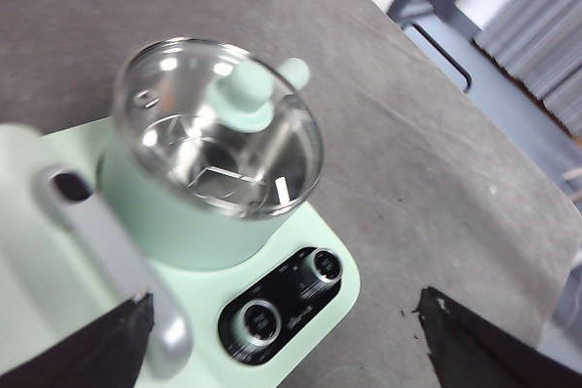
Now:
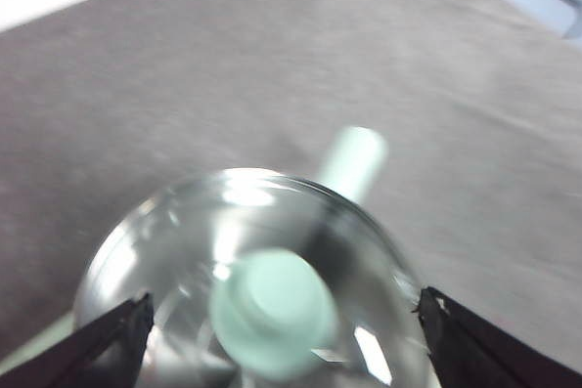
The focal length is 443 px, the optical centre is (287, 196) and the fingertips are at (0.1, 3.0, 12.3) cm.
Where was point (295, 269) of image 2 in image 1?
[265, 77]
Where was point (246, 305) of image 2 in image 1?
[235, 85]
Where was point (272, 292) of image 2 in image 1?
[252, 81]
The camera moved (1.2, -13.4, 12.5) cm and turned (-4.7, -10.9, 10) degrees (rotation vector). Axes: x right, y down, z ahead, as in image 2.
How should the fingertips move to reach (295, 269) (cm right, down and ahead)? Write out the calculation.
Match in image 1: (265, 77)
Lens distortion: small
With the camera's turn undone = (265, 77) rotated by (4.7, 10.9, -10) degrees = (326, 35)
Disparity in y = 35 - 269 = -234 px
Pixels from centre = 35 - 196 = -161 px
Depth = (focal length * move down - pixels from centre * move ahead) / disparity = (443 * (-13.4) - (-161) * 12.5) / (-234) = (-5936.2 - (-2012.5)) / (-234) = -3923.7 / (-234) = 16.8 cm
Right of the camera = (x - centre x) * depth / focal length = (295 - 287) * 16.8 / 443 = 0.3 cm
Down from the camera = (y - centre y) * depth / focal length = (269 - 196) * 16.8 / 443 = 2.8 cm
From the fingertips = (right, down, depth) - fingertips = (0.3, 2.8, 16.8) - (0.1, 3.0, 12.3) = (0.2, -0.2, 4.5) cm
Between the fingers? no
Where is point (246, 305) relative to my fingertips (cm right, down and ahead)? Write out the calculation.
Match in image 1: (235, 85)
Lens distortion: small
With the camera's turn undone = (235, 85) rotated by (4.7, 10.9, -10) degrees = (297, 50)
Disparity in y = 50 - 305 = -255 px
Pixels from centre = 50 - 196 = -146 px
Depth = (focal length * move down - pixels from centre * move ahead) / disparity = (443 * (-13.4) - (-146) * 12.5) / (-255) = (-5936.2 - (-1825)) / (-255) = -4111.2 / (-255) = 16.1 cm
Right of the camera = (x - centre x) * depth / focal length = (246 - 287) * 16.1 / 443 = -1.5 cm
Down from the camera = (y - centre y) * depth / focal length = (305 - 196) * 16.1 / 443 = 4.0 cm
From the fingertips = (right, down, depth) - fingertips = (-1.5, 4.0, 16.1) - (0.1, 3.0, 12.3) = (-1.6, 1.0, 3.8) cm
Between the fingers? no
